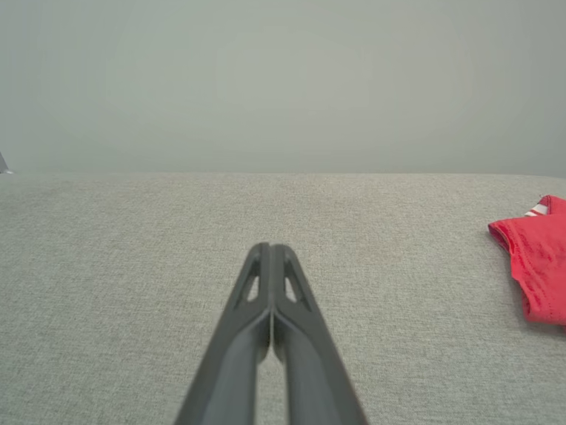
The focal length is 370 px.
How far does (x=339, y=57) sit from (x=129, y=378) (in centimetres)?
53.1

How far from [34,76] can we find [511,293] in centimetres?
80.6

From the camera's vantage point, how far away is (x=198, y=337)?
0.24 metres

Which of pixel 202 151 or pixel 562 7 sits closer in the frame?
pixel 562 7

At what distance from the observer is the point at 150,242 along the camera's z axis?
33.0cm

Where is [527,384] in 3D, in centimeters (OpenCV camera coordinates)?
(14.3, 10.1, 21.6)

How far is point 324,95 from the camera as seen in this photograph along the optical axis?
61.2 centimetres

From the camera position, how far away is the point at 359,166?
2.216 feet

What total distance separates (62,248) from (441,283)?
330 millimetres

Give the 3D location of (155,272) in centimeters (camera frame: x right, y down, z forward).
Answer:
(-10.7, 5.0, 29.5)

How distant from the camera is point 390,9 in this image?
0.53 m

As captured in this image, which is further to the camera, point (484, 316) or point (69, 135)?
point (69, 135)

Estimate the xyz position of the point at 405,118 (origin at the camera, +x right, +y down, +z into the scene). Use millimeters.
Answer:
(201, -155, 618)

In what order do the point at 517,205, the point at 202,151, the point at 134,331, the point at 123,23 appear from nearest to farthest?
the point at 134,331 < the point at 517,205 < the point at 123,23 < the point at 202,151

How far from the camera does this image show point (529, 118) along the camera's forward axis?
598mm

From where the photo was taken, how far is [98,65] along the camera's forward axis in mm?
627

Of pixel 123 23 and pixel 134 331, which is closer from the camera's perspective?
pixel 134 331

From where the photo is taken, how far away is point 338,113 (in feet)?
2.05

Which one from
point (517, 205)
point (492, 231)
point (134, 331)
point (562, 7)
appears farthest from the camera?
point (562, 7)

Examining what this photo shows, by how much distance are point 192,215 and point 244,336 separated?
0.31 m

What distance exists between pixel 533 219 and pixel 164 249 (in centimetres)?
32.2

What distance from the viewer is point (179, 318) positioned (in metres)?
0.26

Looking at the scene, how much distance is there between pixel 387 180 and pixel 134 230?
0.30 m
